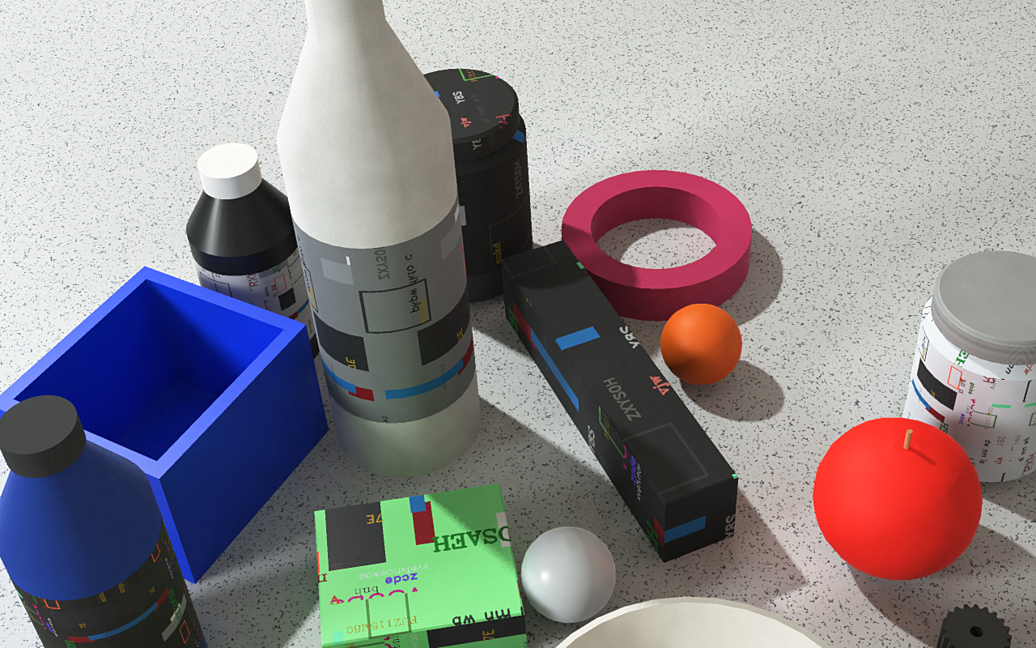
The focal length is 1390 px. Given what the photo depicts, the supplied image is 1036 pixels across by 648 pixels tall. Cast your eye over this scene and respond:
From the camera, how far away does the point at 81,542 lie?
0.523 meters

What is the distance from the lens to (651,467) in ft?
2.098

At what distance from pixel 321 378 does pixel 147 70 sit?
363 mm

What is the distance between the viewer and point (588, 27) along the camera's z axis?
1014 millimetres

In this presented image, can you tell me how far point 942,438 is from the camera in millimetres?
617

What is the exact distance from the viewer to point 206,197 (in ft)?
2.299

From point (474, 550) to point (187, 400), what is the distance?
206 millimetres

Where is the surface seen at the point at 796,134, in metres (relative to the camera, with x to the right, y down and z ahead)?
(0.181, -0.124, 0.902)

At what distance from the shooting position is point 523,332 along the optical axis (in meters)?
0.760

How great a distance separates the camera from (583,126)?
0.921 meters

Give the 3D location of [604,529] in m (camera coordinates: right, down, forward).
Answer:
(0.042, 0.099, 0.670)

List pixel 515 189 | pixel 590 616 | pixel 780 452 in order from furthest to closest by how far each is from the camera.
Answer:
pixel 515 189, pixel 780 452, pixel 590 616

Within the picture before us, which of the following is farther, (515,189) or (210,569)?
(515,189)

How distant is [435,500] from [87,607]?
0.174 metres

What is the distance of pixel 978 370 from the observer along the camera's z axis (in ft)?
2.063

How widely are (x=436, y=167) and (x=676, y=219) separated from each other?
11.07 inches

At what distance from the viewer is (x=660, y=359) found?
75.5 centimetres

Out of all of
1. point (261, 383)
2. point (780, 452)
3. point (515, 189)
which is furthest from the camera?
point (515, 189)

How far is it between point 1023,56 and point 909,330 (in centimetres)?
30.1

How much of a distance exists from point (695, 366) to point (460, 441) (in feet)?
0.415

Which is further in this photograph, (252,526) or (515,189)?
(515,189)

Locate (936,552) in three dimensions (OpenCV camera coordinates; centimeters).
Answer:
(18.1, 9.9, 60.1)

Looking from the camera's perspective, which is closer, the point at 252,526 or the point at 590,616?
the point at 590,616
